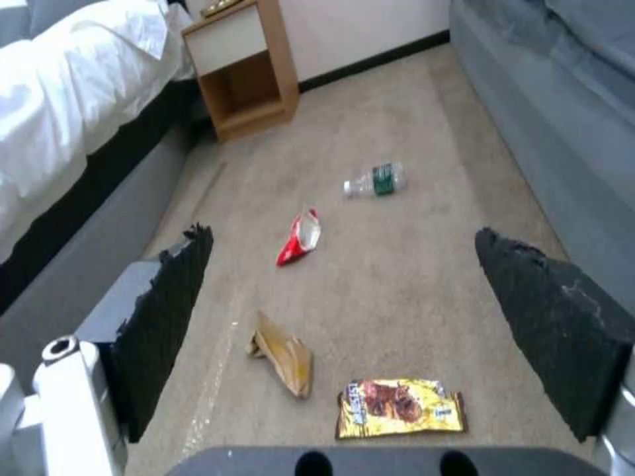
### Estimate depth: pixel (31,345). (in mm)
809

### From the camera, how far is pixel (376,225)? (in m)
0.860

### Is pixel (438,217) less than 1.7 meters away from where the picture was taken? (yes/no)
yes

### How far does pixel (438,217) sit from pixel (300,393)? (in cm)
47.2

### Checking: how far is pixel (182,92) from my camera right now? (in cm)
158.7

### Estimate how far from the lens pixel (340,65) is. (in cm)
174.5

